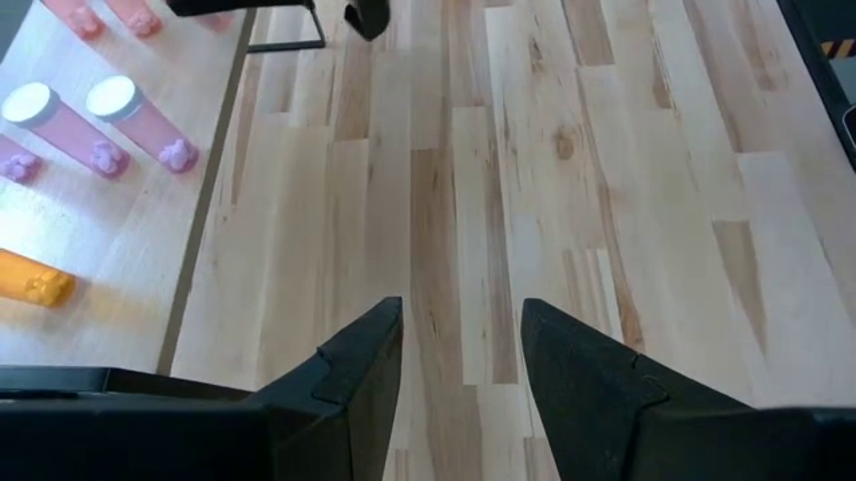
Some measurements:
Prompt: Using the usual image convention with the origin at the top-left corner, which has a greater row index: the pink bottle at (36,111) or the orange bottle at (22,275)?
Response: the orange bottle

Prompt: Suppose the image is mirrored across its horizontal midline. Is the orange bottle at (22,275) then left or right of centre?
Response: left

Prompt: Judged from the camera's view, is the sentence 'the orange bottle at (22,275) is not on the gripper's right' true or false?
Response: true

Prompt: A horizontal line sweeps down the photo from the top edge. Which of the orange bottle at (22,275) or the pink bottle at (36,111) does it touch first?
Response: the pink bottle

